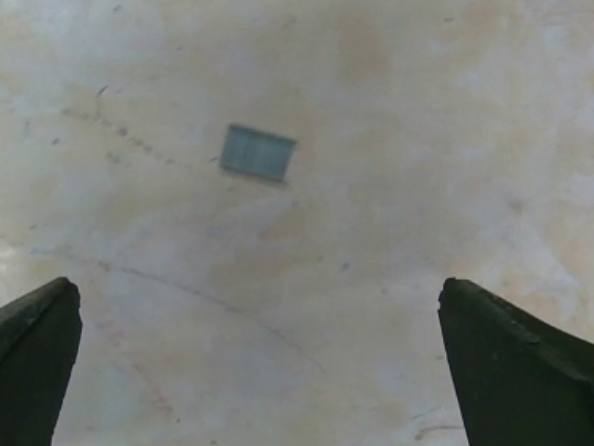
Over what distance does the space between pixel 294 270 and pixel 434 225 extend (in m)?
0.048

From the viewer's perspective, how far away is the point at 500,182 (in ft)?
0.664

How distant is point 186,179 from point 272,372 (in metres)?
0.070

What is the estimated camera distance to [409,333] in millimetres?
210

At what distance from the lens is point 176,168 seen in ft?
0.574

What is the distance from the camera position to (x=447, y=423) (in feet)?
0.735

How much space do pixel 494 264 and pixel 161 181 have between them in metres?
0.114

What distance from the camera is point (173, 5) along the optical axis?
16.3 cm

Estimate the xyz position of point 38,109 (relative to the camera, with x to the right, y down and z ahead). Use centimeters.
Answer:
(-6.9, -3.0, 16.1)

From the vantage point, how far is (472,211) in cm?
20.3

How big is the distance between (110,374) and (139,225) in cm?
4.8

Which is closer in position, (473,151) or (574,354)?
(574,354)

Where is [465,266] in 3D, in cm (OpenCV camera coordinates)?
(5.6, 1.4, 20.8)

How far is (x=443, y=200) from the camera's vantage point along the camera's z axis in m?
0.199

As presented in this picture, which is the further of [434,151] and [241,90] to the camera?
[434,151]

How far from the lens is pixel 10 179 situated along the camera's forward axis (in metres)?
0.164

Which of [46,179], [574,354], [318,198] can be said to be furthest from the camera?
[318,198]

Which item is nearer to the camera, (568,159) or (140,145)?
(140,145)

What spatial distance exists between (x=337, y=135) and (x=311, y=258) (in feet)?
0.127

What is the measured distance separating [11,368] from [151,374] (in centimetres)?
8.6

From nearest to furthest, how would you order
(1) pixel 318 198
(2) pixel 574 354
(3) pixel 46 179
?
(2) pixel 574 354 → (3) pixel 46 179 → (1) pixel 318 198

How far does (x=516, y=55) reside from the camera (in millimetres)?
191

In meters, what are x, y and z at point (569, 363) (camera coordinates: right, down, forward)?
(0.041, 0.021, 0.093)
